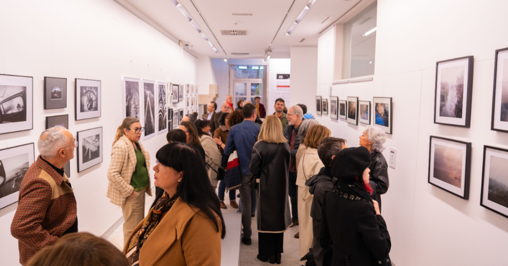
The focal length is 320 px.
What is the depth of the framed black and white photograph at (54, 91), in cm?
375.2
